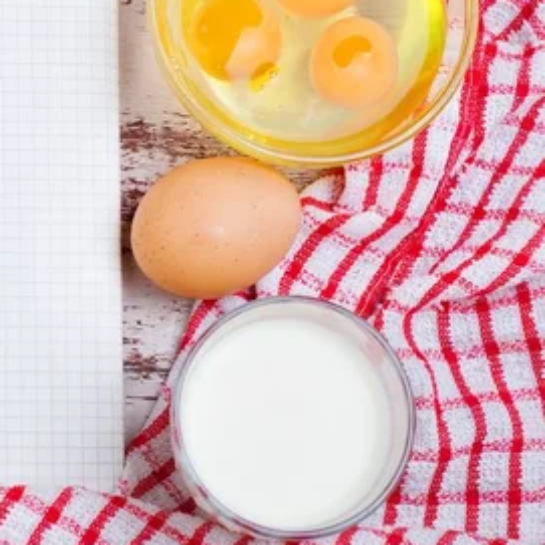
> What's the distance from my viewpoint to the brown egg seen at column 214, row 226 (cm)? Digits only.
77.1
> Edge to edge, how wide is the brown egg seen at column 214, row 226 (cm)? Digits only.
4.4
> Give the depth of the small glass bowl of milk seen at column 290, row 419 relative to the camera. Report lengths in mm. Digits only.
777
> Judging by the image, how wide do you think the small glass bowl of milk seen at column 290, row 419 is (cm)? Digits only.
7.7
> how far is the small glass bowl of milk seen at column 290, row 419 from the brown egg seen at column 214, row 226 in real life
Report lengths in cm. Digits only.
6.7
